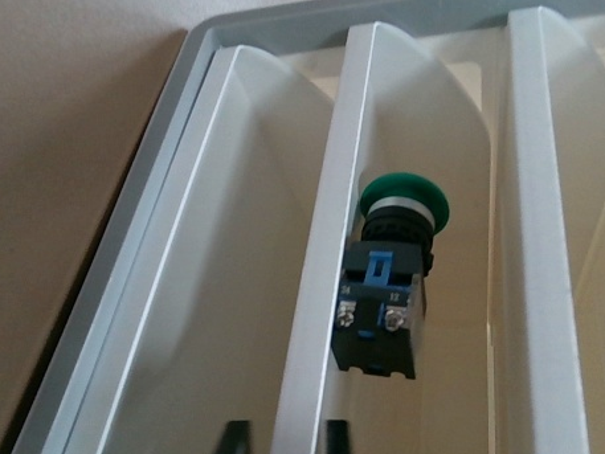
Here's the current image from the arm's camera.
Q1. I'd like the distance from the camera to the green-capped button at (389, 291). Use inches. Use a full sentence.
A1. In camera coordinates, the green-capped button at (389, 291) has a depth of 7in.

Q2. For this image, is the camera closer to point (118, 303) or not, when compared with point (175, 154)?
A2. Yes

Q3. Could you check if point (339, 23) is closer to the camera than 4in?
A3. No

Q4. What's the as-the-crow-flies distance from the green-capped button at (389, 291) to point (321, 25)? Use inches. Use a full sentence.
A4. Taking depth into account, the green-capped button at (389, 291) and point (321, 25) are 5in apart.

